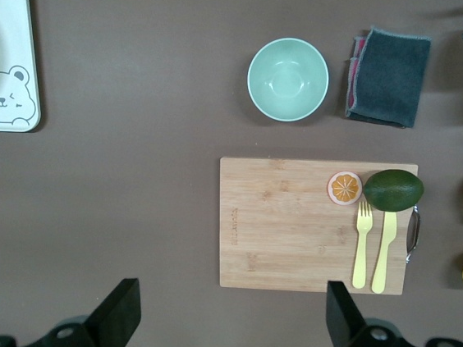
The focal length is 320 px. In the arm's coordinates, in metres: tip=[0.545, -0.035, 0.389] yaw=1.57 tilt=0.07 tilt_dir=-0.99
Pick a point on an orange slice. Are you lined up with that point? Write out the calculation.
Orange slice: pixel (346, 188)
Where the gripper would land: (262, 172)
Error right in the image ~ 0.142 m
Error up in the image ~ -0.026 m
Image right, in the arm's axes = (cos(yaw), sin(yaw)) = (cos(1.57), sin(1.57)) = (0.001, 1.000)
Image up, in the arm's axes = (-sin(yaw), cos(yaw)) = (-1.000, 0.001)
Move = error right * image right + error up * image up = 0.142 * (0.001, 1.000) + (-0.026) * (-1.000, 0.001) = (0.026, 0.142) m
Goal = tip + move = (0.545, -0.035) + (0.026, 0.142) = (0.571, 0.107) m
Distance to move = sqrt(0.026**2 + 0.142**2) = 0.144 m
Lined up (within 0.02 m)? 0.144 >= 0.02, so no
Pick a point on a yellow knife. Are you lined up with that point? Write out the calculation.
Yellow knife: pixel (389, 222)
Where the gripper would land: (262, 172)
Error right in the image ~ 0.219 m
Error up in the image ~ -0.087 m
Image right, in the arm's axes = (cos(yaw), sin(yaw)) = (cos(1.57), sin(1.57)) = (0.001, 1.000)
Image up, in the arm's axes = (-sin(yaw), cos(yaw)) = (-1.000, 0.001)
Move = error right * image right + error up * image up = 0.219 * (0.001, 1.000) + (-0.087) * (-1.000, 0.001) = (0.087, 0.219) m
Goal = tip + move = (0.545, -0.035) + (0.087, 0.219) = (0.632, 0.184) m
Distance to move = sqrt(0.087**2 + 0.219**2) = 0.236 m
Lined up (within 0.02 m)? 0.236 >= 0.02, so no
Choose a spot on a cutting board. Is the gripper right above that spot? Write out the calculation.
Cutting board: pixel (286, 239)
Where the gripper would land: (262, 172)
Error right in the image ~ 0.043 m
Error up in the image ~ -0.119 m
Image right, in the arm's axes = (cos(yaw), sin(yaw)) = (cos(1.57), sin(1.57)) = (0.001, 1.000)
Image up, in the arm's axes = (-sin(yaw), cos(yaw)) = (-1.000, 0.001)
Move = error right * image right + error up * image up = 0.043 * (0.001, 1.000) + (-0.119) * (-1.000, 0.001) = (0.119, 0.043) m
Goal = tip + move = (0.545, -0.035) + (0.119, 0.043) = (0.664, 0.008) m
Distance to move = sqrt(0.119**2 + 0.043**2) = 0.127 m
Lined up (within 0.02 m)? 0.127 >= 0.02, so no
